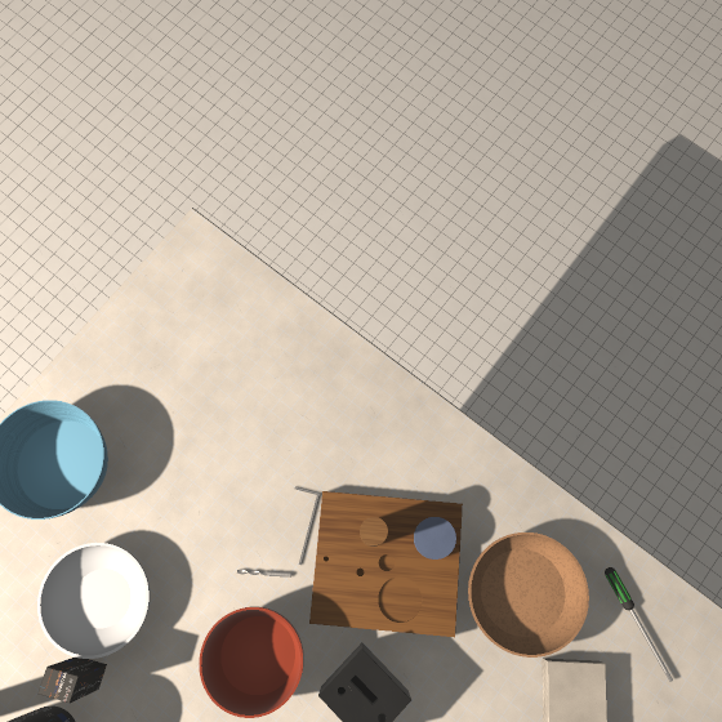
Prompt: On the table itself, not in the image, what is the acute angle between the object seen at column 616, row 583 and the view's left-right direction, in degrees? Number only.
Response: 63

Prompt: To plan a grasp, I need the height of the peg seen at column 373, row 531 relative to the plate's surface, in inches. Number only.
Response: 2.6

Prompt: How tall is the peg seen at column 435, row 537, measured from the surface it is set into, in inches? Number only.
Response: 0.6

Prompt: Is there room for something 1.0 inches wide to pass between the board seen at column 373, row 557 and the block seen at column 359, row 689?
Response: No

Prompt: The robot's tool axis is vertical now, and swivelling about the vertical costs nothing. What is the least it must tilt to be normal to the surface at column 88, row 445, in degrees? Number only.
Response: 0

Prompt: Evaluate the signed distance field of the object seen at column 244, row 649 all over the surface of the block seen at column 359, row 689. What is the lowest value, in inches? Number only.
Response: 0.9

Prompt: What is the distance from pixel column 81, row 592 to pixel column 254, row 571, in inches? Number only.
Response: 7.4

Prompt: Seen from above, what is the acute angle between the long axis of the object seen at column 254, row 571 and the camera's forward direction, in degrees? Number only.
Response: 86

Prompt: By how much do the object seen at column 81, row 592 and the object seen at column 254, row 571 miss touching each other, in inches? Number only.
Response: 3.6

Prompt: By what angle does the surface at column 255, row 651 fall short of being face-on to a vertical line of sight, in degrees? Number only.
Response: 0

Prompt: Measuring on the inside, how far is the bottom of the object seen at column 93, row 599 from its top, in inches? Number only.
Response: 1.2

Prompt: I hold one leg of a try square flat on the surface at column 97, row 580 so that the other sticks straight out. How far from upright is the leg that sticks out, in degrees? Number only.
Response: 0

